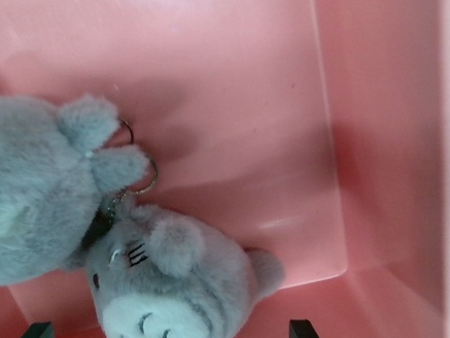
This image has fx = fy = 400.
Q: If this image were displayed mirrored, would the plush toy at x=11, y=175 show up on the right or left half?
A: right
Q: From the camera's own point of view, is the plush toy toward its left or right?
A: left
